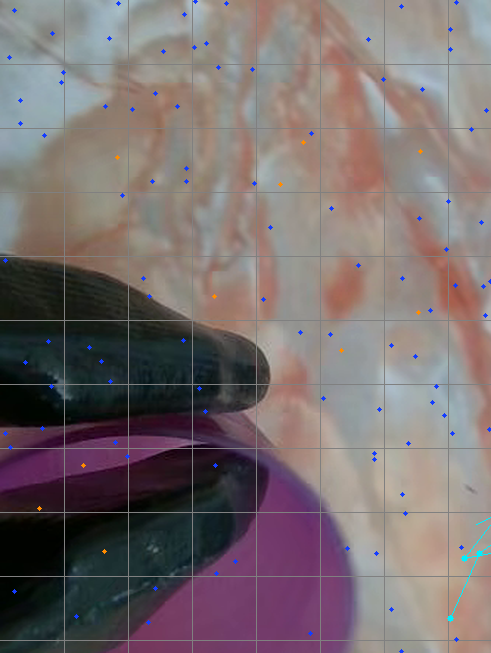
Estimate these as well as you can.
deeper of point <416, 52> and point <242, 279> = Point <416, 52>.
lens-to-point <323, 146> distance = 24.3cm.
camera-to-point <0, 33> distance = 17.4cm.
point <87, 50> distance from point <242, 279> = 8.5cm.
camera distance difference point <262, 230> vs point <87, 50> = 3.5cm.
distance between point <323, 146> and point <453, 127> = 9.1cm.
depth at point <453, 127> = 29.5cm.
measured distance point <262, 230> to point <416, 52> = 13.0cm.
